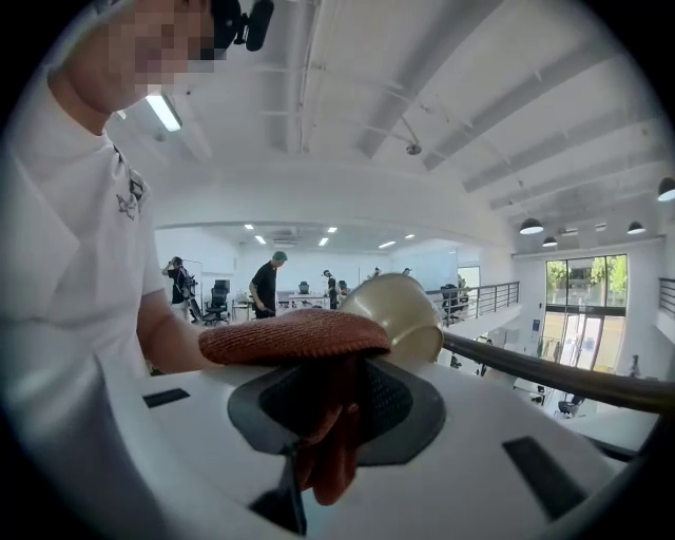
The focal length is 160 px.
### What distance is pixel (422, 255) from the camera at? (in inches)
218.2 inches

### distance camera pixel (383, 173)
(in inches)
111.8 inches

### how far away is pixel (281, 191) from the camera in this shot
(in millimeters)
2347 millimeters

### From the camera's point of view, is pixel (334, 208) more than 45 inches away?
yep

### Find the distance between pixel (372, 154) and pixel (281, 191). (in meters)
1.787 meters

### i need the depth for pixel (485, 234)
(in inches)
142.7 inches

